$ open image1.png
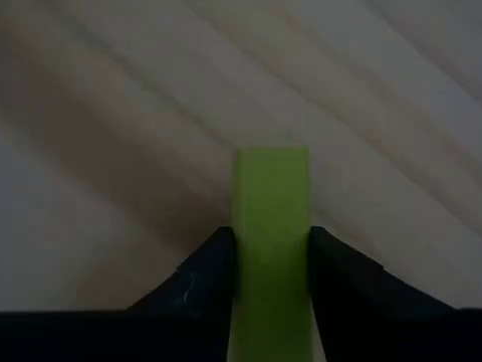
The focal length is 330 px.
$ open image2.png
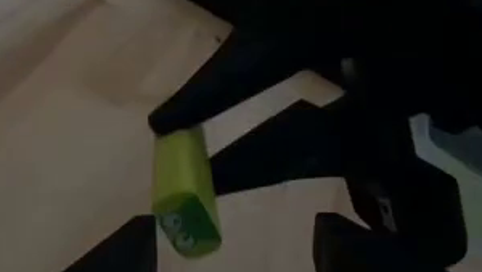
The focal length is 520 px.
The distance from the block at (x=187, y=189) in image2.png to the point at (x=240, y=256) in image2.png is 18.2 centimetres.
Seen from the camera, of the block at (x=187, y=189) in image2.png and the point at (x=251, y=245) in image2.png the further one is the point at (x=251, y=245) in image2.png.
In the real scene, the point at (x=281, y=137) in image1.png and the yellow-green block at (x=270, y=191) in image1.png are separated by 4.4 centimetres, point to point.
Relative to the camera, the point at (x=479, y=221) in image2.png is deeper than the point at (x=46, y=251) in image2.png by 21.6 centimetres.
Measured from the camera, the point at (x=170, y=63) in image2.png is 46.9 centimetres away.
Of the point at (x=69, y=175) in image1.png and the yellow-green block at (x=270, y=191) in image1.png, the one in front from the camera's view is the yellow-green block at (x=270, y=191) in image1.png.
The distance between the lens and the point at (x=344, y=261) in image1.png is 7.7 centimetres.
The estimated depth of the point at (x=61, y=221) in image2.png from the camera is 27.3 centimetres.
